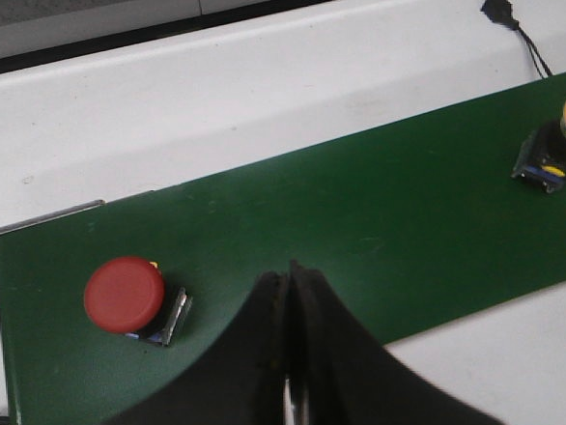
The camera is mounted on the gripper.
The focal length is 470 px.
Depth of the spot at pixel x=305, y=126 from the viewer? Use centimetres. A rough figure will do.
About 43 cm
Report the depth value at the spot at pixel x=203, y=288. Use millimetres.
About 312 mm
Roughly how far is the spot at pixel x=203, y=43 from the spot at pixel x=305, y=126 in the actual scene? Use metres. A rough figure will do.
About 0.13 m
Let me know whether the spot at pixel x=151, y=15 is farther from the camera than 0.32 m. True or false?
True
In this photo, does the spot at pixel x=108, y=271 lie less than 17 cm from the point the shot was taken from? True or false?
False
